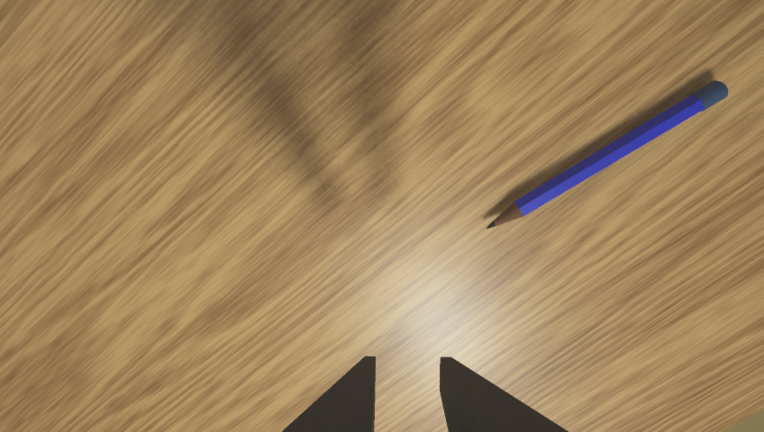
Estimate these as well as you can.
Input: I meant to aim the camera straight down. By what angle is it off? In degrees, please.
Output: 19
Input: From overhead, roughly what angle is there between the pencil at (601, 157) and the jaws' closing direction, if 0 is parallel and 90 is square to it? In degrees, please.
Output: 34
